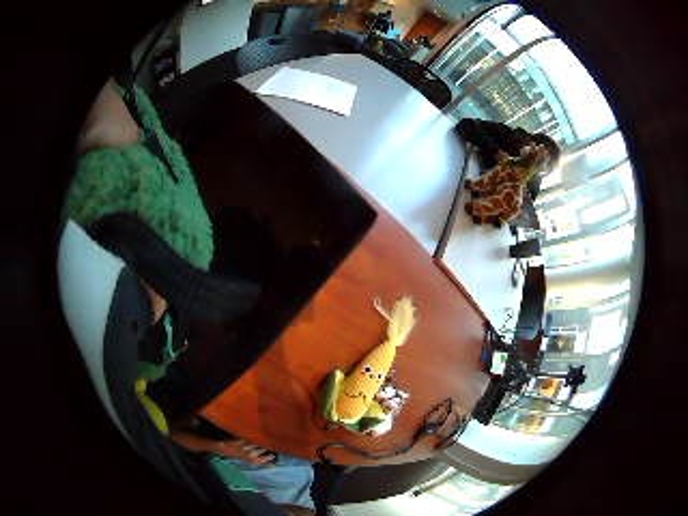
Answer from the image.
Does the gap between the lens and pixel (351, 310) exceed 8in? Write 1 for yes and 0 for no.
1
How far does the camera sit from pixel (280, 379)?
Around 8.7in.
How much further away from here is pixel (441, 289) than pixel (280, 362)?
Pixel (441, 289) is farther by 6.0in.
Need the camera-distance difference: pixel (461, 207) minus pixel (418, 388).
It's 6.1in farther away.
